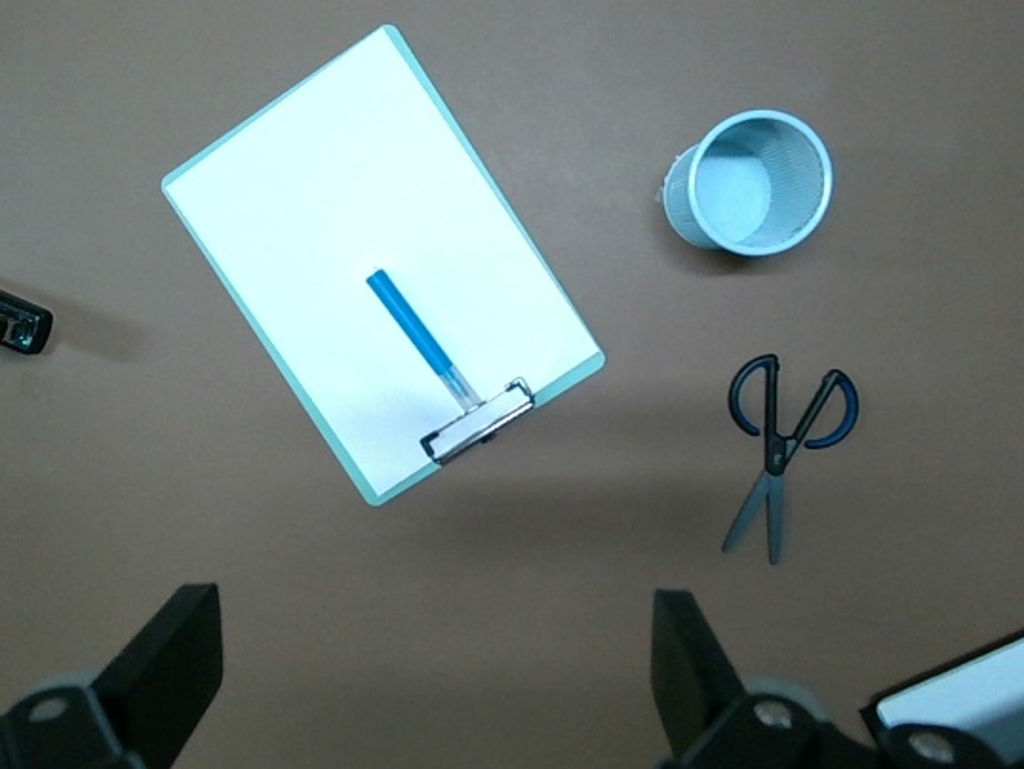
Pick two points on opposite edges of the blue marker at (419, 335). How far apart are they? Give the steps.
Actual span: about 12.6 cm
Endpoints: (374, 275), (472, 406)
Span in the image = sqrt((472 - 374)^2 + (406 - 275)^2) = 164 px
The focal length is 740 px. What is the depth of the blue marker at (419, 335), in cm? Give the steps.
Distance from the camera = focal length * actual span / span in the image = 740 * 12.6 / 164 = 56.9 cm
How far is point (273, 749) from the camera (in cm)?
61.5
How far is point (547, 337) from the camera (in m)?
0.567
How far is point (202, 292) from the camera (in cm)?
58.4
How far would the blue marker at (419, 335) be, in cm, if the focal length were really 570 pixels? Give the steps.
Distance from the camera = focal length * actual span / span in the image = 570 * 12.6 / 164 = 43.8 cm
